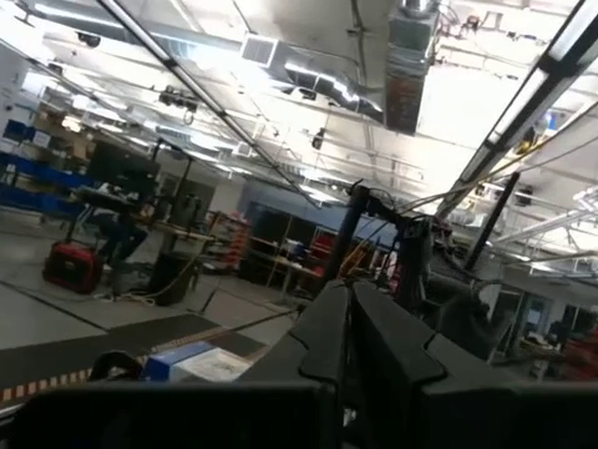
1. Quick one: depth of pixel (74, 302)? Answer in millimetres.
3344 millimetres or so.
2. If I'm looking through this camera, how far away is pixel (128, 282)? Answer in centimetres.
Looks like 413.6 centimetres.
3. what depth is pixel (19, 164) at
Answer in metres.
Looks like 4.869 metres.
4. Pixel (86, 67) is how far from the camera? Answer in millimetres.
The camera is 5190 millimetres from pixel (86, 67).
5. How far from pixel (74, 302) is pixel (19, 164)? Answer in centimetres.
About 251.6 centimetres, straight-line.
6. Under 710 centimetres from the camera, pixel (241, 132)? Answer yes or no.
Yes
